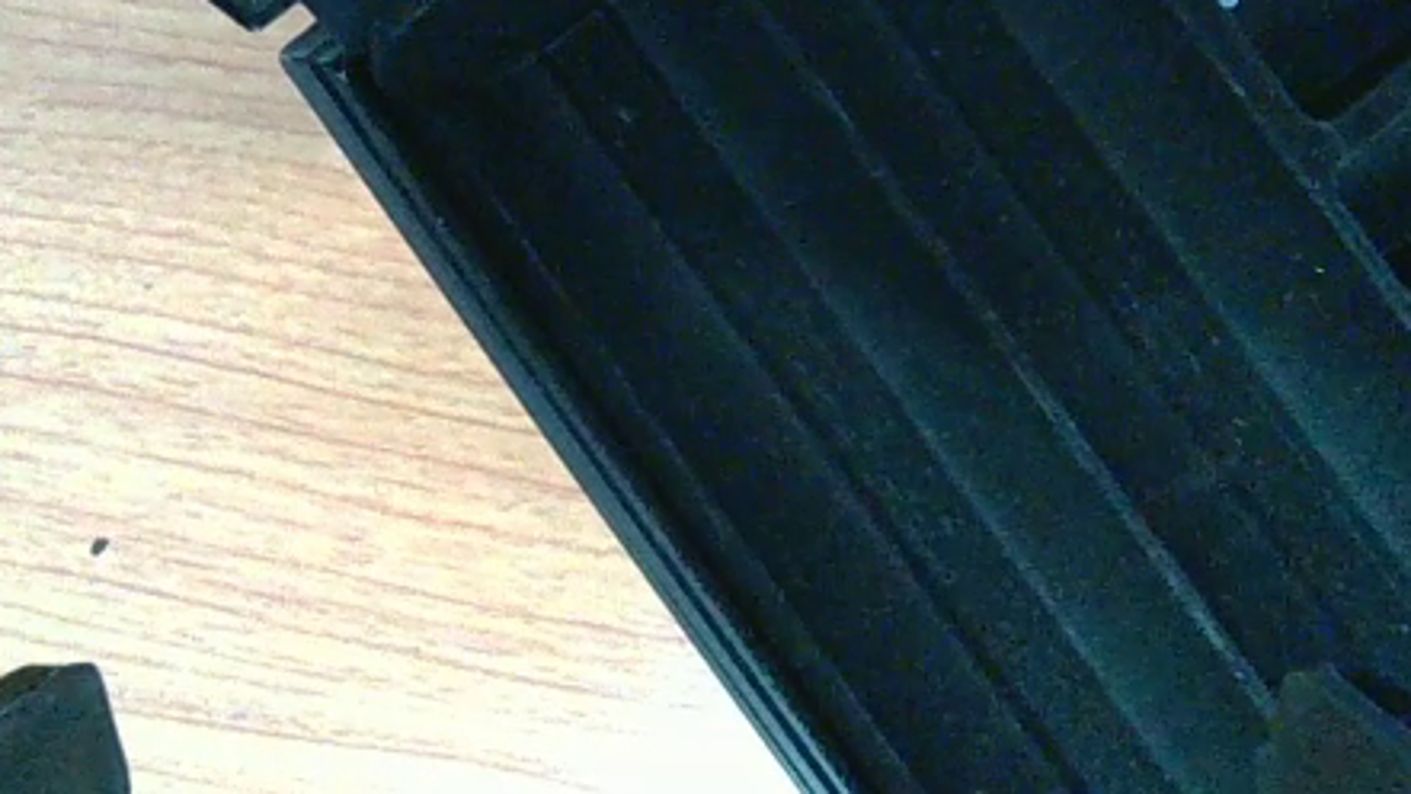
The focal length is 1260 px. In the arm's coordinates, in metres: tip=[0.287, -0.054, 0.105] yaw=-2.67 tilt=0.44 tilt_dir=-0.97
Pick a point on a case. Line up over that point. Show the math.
Case: pixel (1054, 350)
Going straight down, the gripper lands at: (720, 567)
Error right in the picture ≈ 0.045 m
Error up in the picture ≈ 0.027 m
Picture right, in the arm's axes = (cos(yaw), sin(yaw)) = (cos(-2.67), sin(-2.67)) = (-0.891, -0.454)
Picture up, in the arm's axes = (-sin(yaw), cos(yaw)) = (0.454, -0.891)
Move = error right × picture right + error up × picture up = 0.045 × (-0.891, -0.454) + 0.027 × (0.454, -0.891) = (-0.028, -0.044) m
Target = tip + move = (0.287, -0.054) + (-0.028, -0.044) = (0.259, -0.098) m
Length of the move = √((-0.028)² + (-0.044)²) = 0.052 m
Lined up already (within 0.02 m)? 0.052 ≥ 0.02, so no
